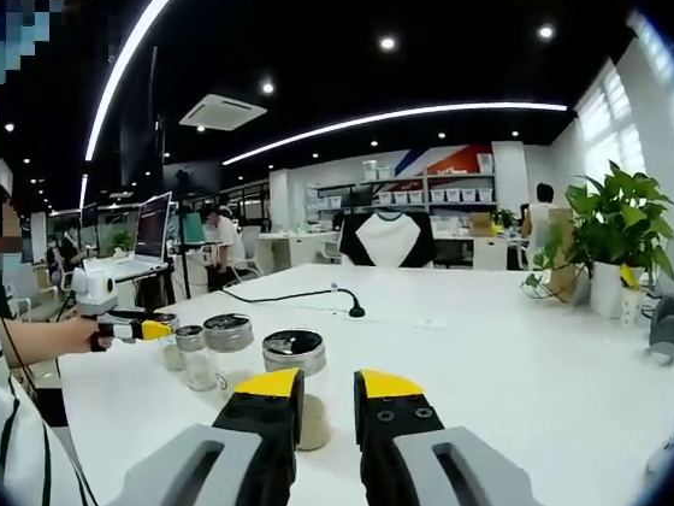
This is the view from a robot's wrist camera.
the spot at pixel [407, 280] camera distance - 0.9 m
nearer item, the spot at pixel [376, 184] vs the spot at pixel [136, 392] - the spot at pixel [136, 392]
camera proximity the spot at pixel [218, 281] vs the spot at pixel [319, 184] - the spot at pixel [218, 281]
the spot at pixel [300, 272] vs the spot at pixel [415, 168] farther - the spot at pixel [415, 168]
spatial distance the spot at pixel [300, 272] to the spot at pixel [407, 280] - 0.5 m
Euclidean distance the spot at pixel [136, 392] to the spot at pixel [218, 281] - 2.1 m
